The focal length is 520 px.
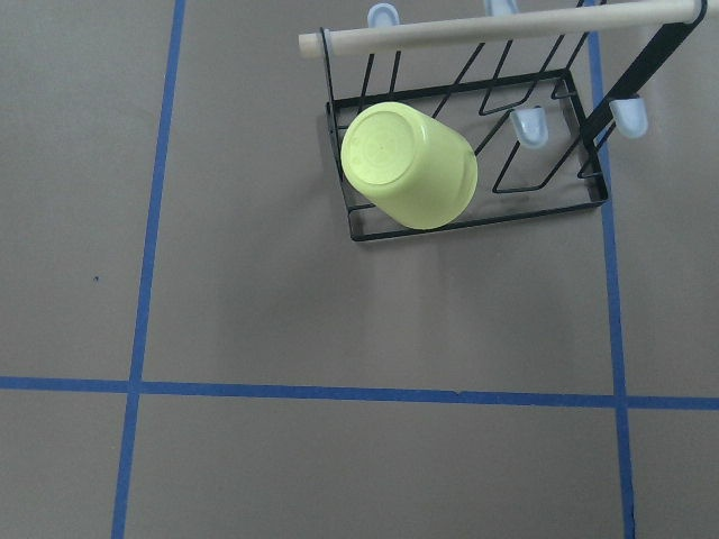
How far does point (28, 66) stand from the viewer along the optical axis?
497mm

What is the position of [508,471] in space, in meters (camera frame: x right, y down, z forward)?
(0.120, 0.161, 0.420)

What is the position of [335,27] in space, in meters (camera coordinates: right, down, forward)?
(-0.023, -0.235, 0.501)

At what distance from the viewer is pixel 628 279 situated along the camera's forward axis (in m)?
0.450

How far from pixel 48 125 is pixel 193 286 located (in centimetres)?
21.1

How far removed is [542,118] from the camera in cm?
30.9

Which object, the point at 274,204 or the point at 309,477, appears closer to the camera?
the point at 309,477

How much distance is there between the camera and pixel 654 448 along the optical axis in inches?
16.64

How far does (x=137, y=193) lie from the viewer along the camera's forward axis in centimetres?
46.9

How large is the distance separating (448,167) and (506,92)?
0.209 m

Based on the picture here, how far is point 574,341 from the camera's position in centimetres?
44.0

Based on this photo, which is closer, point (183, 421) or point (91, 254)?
point (183, 421)

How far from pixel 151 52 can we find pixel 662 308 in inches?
20.49

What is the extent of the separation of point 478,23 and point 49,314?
40.8 cm

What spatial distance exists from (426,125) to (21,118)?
1.326ft

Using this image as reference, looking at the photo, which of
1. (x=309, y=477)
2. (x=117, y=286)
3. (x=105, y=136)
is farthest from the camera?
(x=105, y=136)

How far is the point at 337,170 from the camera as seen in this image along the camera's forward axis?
1.547 feet

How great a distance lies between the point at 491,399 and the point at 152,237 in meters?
0.323

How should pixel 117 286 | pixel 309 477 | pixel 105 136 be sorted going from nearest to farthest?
pixel 309 477 < pixel 117 286 < pixel 105 136

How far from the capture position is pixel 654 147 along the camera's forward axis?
0.474m

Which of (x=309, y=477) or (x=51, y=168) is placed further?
(x=51, y=168)

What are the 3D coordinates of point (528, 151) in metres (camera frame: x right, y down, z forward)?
(0.153, -0.110, 0.473)

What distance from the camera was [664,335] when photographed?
0.440m
